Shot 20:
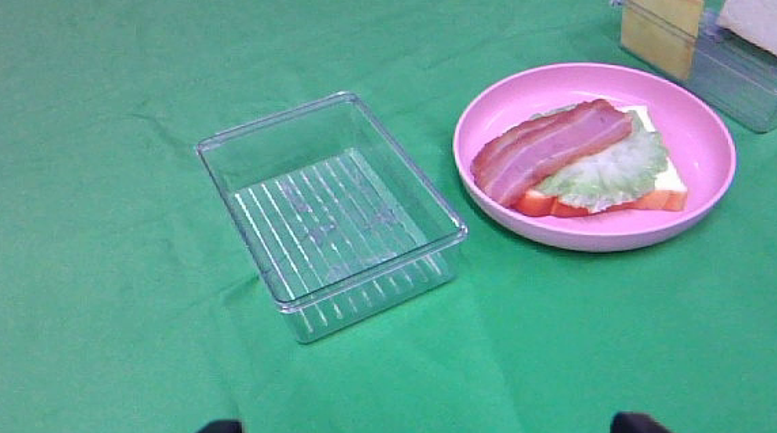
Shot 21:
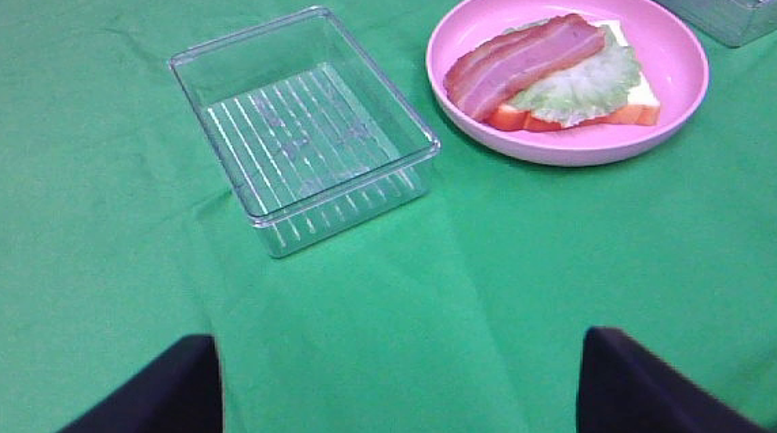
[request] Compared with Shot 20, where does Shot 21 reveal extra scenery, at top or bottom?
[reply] bottom
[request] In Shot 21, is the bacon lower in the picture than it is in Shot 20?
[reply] no
